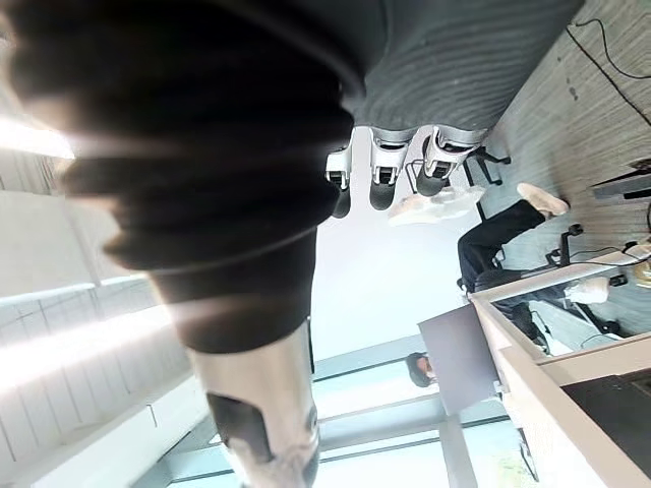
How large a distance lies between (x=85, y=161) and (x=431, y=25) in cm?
7.1

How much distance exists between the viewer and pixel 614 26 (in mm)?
828

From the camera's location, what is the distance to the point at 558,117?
122.5 cm

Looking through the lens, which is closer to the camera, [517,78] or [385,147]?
[517,78]

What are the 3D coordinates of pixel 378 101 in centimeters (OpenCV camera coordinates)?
(1.9, -4.7, 9.4)

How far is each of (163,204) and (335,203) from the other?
0.035 metres

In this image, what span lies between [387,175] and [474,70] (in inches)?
3.09

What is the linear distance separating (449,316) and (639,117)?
2.649ft

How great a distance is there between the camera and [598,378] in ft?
1.494

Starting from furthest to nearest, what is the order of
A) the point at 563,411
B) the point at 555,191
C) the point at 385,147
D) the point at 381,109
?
the point at 555,191 → the point at 563,411 → the point at 385,147 → the point at 381,109

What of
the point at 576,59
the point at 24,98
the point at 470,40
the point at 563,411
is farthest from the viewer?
the point at 576,59

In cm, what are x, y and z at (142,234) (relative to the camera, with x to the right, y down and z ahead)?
(-2.9, -0.4, 5.1)

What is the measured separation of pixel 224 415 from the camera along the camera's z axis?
0.061m

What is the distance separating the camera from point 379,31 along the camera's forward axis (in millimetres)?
62

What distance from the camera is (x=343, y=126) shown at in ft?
0.220

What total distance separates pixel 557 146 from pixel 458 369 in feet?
3.421

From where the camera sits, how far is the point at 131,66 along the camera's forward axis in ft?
0.144

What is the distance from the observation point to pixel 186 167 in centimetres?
5.0

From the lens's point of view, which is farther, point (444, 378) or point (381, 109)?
point (444, 378)

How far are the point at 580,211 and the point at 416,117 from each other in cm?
163.0

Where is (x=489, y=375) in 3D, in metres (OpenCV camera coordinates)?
(0.578, 0.401, 1.035)

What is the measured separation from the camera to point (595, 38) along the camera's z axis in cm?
91.3

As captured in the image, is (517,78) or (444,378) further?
(444,378)
